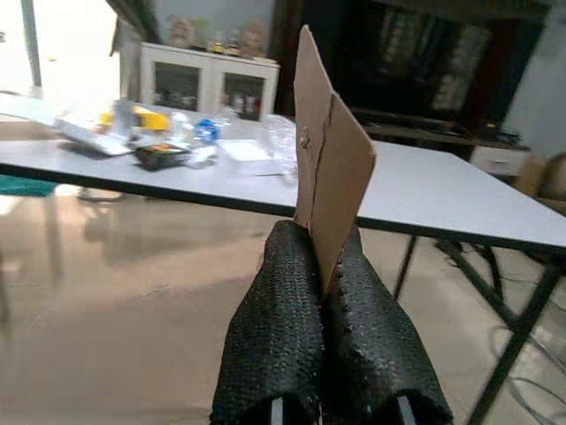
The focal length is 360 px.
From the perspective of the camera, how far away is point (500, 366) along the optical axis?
0.775 meters

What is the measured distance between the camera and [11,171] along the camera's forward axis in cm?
55.8

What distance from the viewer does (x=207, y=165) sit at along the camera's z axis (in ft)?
2.186

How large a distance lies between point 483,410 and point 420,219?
1.729 ft

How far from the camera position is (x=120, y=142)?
657 millimetres

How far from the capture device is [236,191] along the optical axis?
0.595 meters

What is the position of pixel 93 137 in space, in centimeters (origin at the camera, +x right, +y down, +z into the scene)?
(-32.8, -12.3, 61.3)

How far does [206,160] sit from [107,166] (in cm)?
16.8

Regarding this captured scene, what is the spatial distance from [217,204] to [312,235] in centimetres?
50.5

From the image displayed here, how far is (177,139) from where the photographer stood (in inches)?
27.06

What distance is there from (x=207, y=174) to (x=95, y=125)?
21.0cm

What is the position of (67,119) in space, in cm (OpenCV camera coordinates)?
(-37.1, -15.3, 61.1)

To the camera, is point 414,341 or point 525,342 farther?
point 525,342

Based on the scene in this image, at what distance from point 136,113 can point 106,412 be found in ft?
2.373

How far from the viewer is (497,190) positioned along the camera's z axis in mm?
854

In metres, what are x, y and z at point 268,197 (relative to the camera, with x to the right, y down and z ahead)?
(-0.026, -0.020, 0.593)

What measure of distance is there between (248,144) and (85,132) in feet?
0.941

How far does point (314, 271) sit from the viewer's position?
0.069 meters

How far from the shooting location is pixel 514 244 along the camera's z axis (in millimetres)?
618
